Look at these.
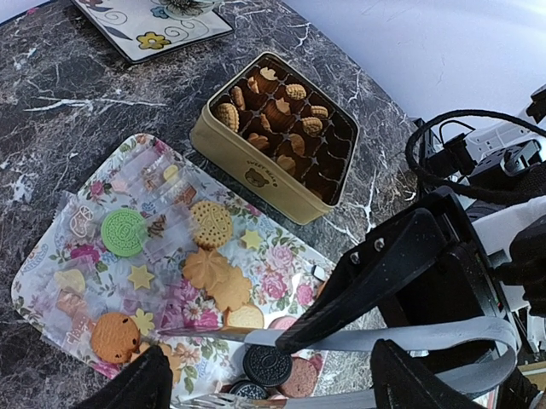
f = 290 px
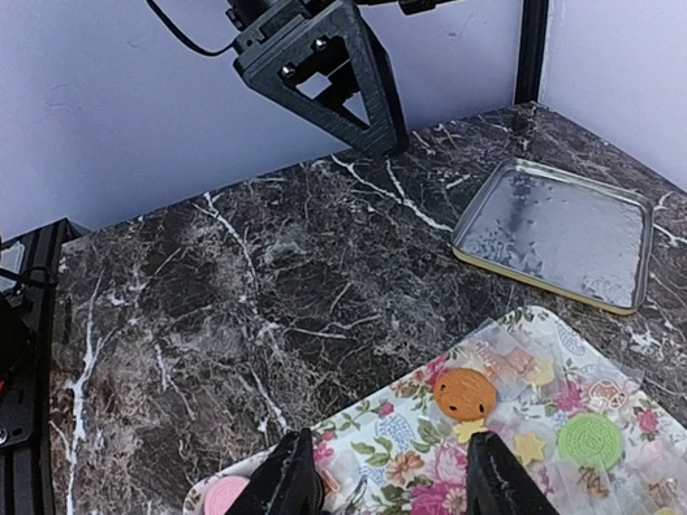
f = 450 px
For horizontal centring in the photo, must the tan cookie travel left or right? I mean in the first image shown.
right
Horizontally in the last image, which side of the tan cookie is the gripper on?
left
